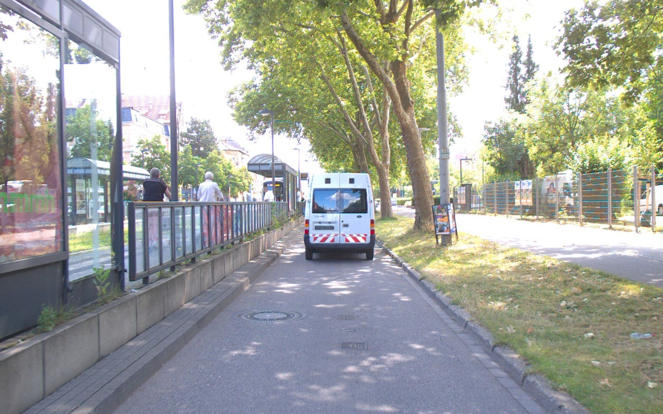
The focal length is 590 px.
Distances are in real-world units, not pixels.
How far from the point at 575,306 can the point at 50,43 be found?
681cm

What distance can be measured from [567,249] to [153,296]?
35.0ft

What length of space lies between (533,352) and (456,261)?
8.04m

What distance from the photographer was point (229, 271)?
37.9 ft

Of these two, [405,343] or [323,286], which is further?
[323,286]

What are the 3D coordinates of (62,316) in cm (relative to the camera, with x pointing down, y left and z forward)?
(84, 216, 476)

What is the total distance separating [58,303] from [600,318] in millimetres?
5754

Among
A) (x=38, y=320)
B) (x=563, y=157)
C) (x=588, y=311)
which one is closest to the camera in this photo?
(x=38, y=320)

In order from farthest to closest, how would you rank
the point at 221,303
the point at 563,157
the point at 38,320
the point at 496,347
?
the point at 563,157
the point at 221,303
the point at 496,347
the point at 38,320

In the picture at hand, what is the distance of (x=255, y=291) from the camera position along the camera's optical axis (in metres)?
10.4

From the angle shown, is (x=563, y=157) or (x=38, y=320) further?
(x=563, y=157)

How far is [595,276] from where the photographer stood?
32.1ft

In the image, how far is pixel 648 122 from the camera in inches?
1790

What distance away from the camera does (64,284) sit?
4.98 meters

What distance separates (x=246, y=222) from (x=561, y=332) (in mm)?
9784

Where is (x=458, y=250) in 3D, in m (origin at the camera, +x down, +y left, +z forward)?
(1.14, -3.49, 16.16)

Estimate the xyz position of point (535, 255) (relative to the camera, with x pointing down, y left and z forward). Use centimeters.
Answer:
(103, -455, 1308)

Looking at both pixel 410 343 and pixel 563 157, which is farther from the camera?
pixel 563 157

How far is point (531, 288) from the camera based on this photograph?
9367 millimetres

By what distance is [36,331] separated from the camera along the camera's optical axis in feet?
14.8

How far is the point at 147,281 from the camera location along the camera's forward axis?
7.00 metres

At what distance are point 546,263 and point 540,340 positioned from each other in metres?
5.68

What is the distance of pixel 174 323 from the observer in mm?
6861
